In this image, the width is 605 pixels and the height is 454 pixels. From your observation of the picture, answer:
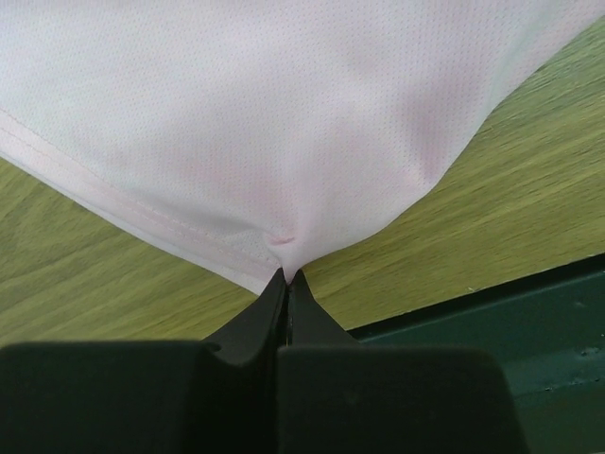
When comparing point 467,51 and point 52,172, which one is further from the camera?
point 52,172

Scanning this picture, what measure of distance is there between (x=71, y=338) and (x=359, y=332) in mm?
160

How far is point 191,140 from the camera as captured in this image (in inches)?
5.41

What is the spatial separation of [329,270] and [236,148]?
2.52 inches

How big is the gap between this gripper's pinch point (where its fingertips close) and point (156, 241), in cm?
6.3

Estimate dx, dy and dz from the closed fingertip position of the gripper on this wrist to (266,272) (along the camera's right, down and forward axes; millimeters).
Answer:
(-11, 0, 16)

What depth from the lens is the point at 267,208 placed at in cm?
14.8

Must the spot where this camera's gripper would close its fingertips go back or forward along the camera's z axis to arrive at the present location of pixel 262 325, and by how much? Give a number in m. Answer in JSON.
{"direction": "back", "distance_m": 0.061}

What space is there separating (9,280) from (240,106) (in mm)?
156

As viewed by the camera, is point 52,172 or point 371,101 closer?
point 371,101

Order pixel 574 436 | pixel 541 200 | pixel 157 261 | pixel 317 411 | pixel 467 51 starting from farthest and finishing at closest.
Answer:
pixel 574 436
pixel 157 261
pixel 541 200
pixel 467 51
pixel 317 411

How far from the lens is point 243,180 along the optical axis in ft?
0.471

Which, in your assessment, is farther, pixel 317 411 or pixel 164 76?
pixel 164 76

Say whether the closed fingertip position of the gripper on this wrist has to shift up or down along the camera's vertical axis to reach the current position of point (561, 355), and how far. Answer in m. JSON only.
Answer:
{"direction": "down", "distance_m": 0.039}

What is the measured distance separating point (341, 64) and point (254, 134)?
0.039 metres

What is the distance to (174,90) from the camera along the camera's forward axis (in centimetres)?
12.9

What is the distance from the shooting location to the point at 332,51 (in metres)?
0.118

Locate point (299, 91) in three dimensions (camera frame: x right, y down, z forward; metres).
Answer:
(-0.002, -0.048, 0.125)

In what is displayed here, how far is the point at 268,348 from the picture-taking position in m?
0.074

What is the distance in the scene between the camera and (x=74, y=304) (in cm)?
19.1

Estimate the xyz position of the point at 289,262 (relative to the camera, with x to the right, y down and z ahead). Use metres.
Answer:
(-0.006, 0.013, 0.158)

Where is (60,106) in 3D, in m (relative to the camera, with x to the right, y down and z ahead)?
(-0.092, -0.047, 0.137)

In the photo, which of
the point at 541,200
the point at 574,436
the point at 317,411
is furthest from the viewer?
the point at 574,436

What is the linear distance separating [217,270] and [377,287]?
0.072 metres

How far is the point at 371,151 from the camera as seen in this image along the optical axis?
0.431 feet

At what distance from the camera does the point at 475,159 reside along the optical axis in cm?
13.0
